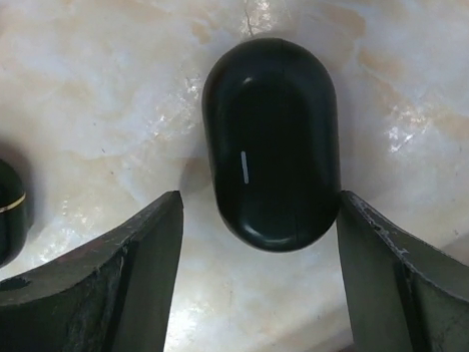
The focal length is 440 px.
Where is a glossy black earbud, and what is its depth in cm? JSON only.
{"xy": [269, 91], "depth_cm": 11.9}
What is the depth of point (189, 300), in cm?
17.0
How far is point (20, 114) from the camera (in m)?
0.149
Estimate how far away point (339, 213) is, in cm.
13.8
